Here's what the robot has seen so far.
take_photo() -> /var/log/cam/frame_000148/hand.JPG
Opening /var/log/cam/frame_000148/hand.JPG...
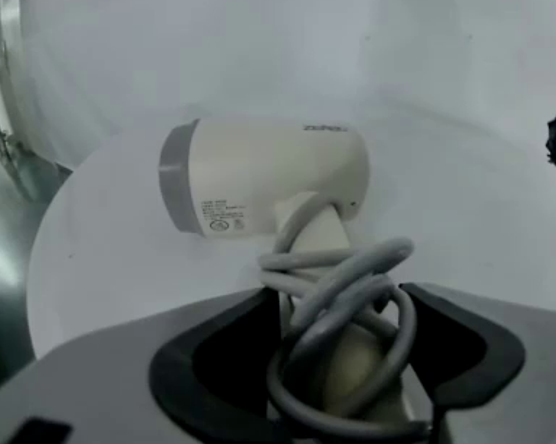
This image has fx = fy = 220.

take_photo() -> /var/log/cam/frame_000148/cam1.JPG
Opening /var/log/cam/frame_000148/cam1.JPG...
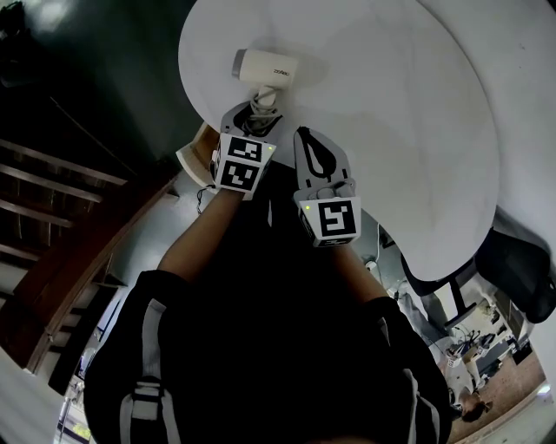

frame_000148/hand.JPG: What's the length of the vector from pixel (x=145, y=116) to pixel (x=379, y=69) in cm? I'd say 91.5 cm.
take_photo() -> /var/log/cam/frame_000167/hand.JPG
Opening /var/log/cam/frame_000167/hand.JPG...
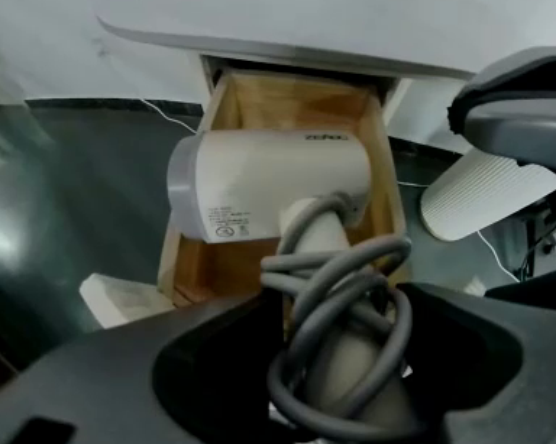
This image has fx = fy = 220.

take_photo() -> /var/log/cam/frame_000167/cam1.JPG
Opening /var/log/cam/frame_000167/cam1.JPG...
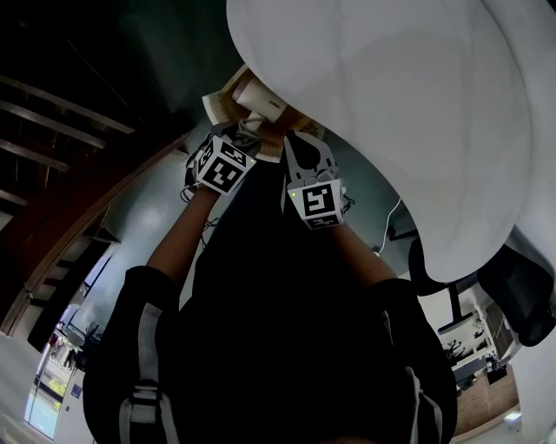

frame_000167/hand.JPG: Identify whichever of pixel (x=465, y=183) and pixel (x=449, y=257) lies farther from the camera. Pixel (x=449, y=257) lies farther out.
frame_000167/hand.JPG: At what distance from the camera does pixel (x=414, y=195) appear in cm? Close to 92.9 cm.
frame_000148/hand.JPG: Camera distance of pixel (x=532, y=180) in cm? Close to 30.6 cm.
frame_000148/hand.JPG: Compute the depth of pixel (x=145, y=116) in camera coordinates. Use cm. It's 82.7 cm away.
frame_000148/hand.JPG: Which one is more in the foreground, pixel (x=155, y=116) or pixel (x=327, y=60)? Pixel (x=327, y=60) is closest.
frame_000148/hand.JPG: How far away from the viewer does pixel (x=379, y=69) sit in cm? 41.6 cm, roughly.
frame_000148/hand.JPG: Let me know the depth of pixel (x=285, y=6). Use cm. Close to 39.7 cm.
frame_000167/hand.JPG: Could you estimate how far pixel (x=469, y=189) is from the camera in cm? Around 60.2 cm.
